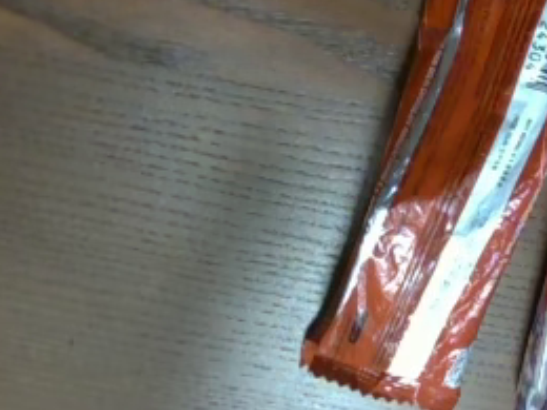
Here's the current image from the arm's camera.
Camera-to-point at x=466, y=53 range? 6.1 inches.
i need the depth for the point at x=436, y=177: 6.5 inches.
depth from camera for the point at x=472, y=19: 6.0 inches.
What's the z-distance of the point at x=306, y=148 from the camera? 7.6 inches.
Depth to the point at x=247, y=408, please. 9.5 inches.
